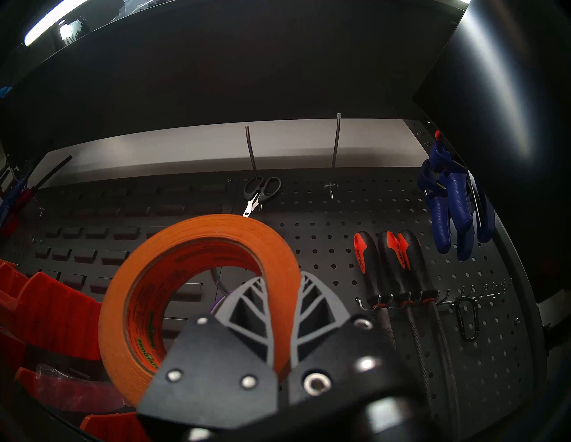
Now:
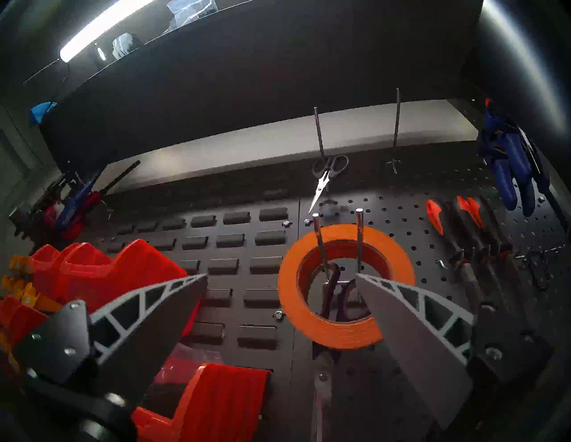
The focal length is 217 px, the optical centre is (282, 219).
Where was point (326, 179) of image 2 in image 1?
[255, 203]
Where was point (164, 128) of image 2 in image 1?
[103, 119]
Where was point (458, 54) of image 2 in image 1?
[419, 74]
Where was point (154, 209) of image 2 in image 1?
[81, 212]
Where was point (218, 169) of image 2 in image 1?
[160, 166]
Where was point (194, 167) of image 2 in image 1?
[136, 161]
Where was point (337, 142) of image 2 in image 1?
[287, 150]
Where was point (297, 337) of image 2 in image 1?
hidden
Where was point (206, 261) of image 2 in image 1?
hidden
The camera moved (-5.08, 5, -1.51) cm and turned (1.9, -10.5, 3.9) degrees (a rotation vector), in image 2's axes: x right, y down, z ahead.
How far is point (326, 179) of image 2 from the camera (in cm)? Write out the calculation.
Match in image 1: (255, 203)
Lens distortion: small
With the camera's turn undone = (255, 203) rotated by (-1.9, 10.5, -3.9) degrees = (294, 211)
Shift in x = 294 - 326 = -32 px
Pixels from centre = 294 - 282 = 12 px
Depth = (focal length * move right - pixels from centre * move ahead) / shift = (217 * (-5.08) - 12 * (-1.51)) / (-32) = (-1102.36 - (-18.12)) / (-32) = -1084.24 / (-32) = 33.9 cm
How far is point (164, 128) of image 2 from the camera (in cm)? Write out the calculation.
Match in image 1: (103, 119)
Lens distortion: too large to triangulate
Depth ~ 63.7 cm
